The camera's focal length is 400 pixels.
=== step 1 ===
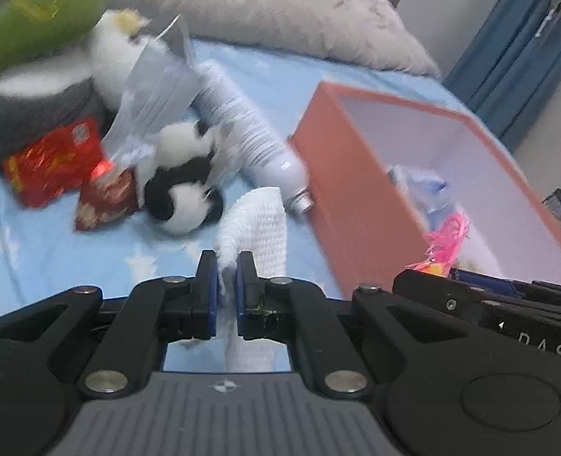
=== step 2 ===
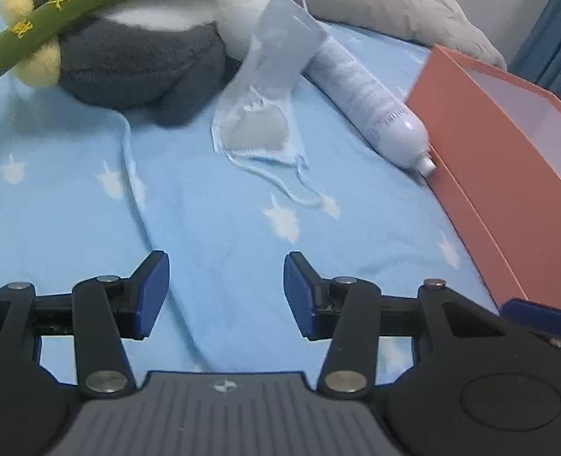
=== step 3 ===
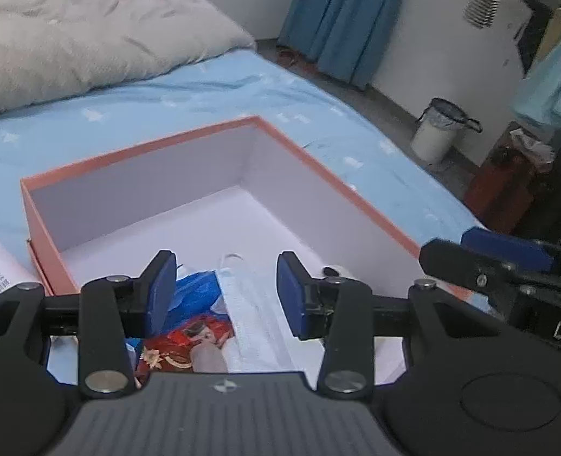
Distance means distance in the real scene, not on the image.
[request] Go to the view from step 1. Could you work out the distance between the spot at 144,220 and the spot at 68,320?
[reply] 299 mm
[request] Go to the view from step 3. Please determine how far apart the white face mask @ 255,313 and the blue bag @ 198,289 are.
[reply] 60 mm
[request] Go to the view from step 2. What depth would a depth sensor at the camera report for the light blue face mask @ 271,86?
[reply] 388 mm
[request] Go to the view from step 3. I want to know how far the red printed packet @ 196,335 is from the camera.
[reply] 375 mm
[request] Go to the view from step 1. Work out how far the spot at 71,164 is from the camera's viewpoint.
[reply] 329 mm
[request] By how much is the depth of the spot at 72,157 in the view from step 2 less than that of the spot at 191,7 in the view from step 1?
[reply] 289 mm
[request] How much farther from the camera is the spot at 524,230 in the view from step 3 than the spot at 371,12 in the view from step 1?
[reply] 390 mm
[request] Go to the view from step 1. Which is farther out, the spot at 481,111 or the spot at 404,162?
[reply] the spot at 481,111
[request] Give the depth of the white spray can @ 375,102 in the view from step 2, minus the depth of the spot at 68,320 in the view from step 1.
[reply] 330 mm
